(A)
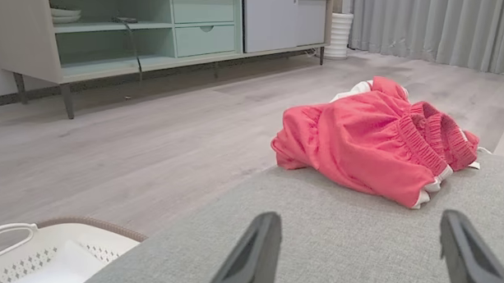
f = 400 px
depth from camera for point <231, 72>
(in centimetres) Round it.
281 centimeters
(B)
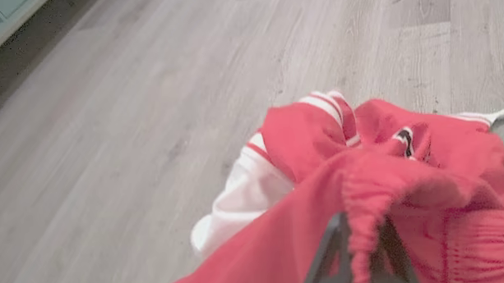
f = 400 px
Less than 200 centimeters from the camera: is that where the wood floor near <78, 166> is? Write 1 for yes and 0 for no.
1
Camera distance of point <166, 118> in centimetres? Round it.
120 centimeters
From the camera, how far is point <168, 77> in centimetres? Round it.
134 centimeters
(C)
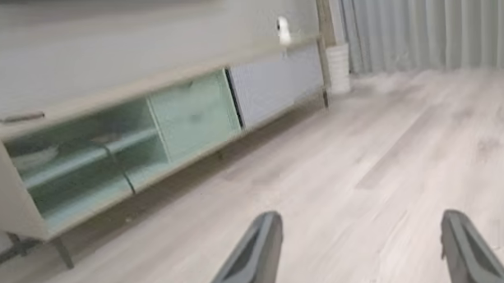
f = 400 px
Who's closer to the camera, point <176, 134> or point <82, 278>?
Point <82, 278>
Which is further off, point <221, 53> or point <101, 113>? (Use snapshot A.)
Point <221, 53>
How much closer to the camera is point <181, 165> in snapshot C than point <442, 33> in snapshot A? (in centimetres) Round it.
161 centimeters
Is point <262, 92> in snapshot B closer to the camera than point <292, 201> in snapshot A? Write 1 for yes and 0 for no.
0
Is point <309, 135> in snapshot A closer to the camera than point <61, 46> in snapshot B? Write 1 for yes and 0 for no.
1
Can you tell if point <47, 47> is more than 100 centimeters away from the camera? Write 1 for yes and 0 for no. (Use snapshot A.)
1
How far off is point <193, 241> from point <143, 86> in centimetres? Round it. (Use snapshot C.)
76 centimeters
